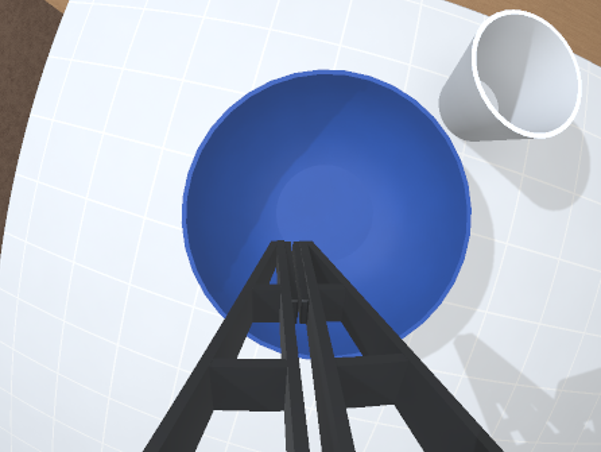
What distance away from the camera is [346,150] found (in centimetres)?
29.3

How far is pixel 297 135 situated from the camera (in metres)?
0.285

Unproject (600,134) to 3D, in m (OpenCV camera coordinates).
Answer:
(0.277, -0.077, 0.294)

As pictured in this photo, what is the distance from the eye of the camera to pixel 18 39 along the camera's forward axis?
1.536 feet

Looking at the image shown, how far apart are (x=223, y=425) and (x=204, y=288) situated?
15.5cm

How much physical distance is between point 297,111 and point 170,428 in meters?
0.240

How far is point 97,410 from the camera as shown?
1.052 feet

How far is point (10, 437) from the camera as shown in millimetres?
328

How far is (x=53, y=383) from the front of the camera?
321 mm

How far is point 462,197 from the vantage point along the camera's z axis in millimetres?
239

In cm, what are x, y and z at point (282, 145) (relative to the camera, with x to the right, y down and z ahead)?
(-1.3, -5.8, 28.7)

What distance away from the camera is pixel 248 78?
299mm

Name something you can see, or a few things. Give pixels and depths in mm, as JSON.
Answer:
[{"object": "bowl", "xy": [330, 192], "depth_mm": 299}, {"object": "cup", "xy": [512, 81], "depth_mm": 262}]
